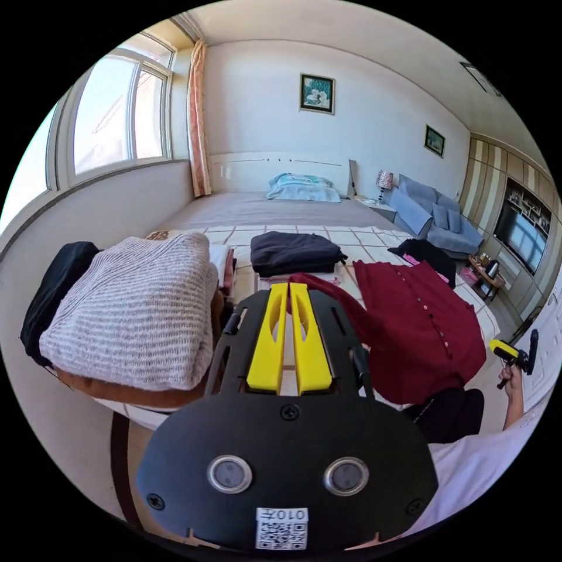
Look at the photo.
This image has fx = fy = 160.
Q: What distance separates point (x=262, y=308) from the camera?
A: 9.8 cm
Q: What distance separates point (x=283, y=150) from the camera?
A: 154.1 cm
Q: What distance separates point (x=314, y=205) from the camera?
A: 131.5 cm
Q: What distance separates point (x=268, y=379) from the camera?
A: 6.3 cm
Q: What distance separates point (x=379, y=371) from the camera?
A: 30.7 cm
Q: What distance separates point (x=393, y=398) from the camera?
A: 26.6 cm
